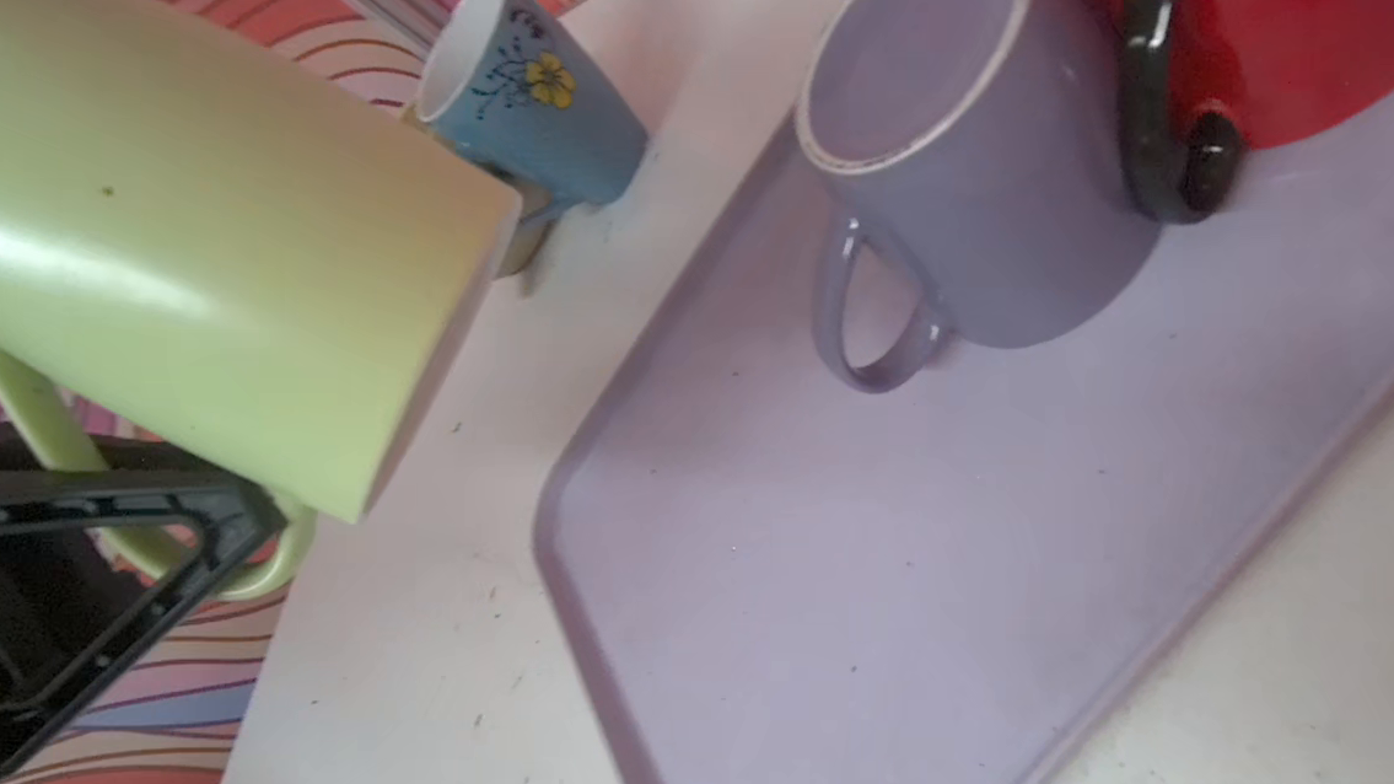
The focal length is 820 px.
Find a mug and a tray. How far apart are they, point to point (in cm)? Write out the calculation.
Mug: pixel (143, 210), depth ≈ 14.9 cm
Tray: pixel (947, 632), depth ≈ 25.4 cm
Offset in the image plane ≈ 18.7 cm
Depth offset = 25.4 - 14.9 = 10.5 cm
Distance = √(offset in the image plane² + depth offset²) = √(18.7² + 10.5²) = 21.4 cm
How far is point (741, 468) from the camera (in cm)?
33.9
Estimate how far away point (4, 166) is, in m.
0.143
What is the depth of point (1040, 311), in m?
0.250
